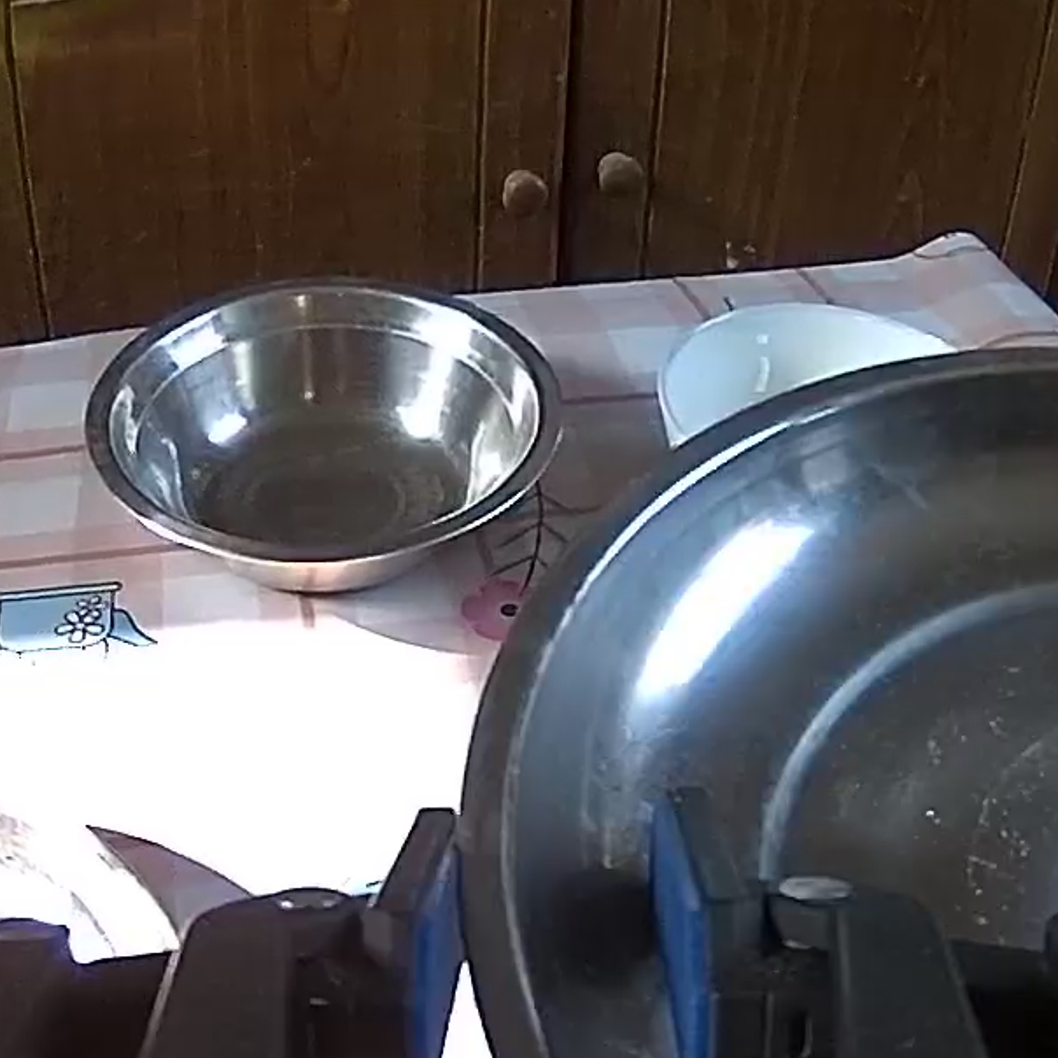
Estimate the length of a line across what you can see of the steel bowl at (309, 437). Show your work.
Physical size ≈ 16.6 cm
Opposite edges: (88, 447), (557, 427)
Size in pixels = sqrt((557 - 88)^2 + (447 - 427)^2) = 469 px
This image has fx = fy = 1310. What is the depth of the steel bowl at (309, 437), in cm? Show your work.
Distance from the camera = focal length * physical size / size in pixels = 1310 * 16.6 / 469 = 46.4 cm
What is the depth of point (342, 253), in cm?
77.1
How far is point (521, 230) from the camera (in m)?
0.787
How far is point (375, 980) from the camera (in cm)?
10.3
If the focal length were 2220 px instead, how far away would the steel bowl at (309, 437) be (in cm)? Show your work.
Distance from the camera = focal length * physical size / size in pixels = 2220 * 16.6 / 469 = 78.6 cm
